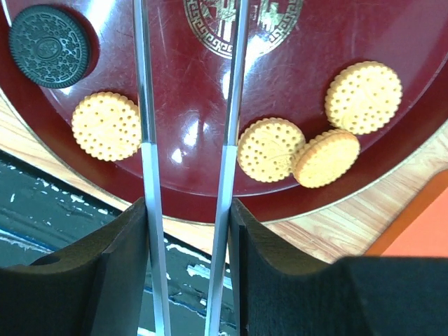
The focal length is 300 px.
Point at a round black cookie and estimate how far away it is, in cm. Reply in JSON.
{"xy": [48, 41], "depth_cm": 17.1}
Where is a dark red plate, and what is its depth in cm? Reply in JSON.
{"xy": [435, 37], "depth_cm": 19.1}
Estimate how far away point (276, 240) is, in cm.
9.1
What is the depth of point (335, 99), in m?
0.195
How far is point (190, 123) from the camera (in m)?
0.211
